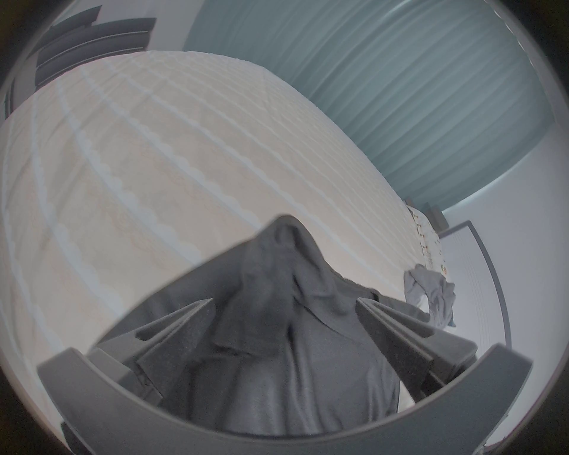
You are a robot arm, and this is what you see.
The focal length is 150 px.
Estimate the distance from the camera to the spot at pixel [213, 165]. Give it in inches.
Around 7.2 inches.

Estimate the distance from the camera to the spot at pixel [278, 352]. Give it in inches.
Around 4.9 inches.

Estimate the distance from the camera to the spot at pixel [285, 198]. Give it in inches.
Around 9.0 inches.

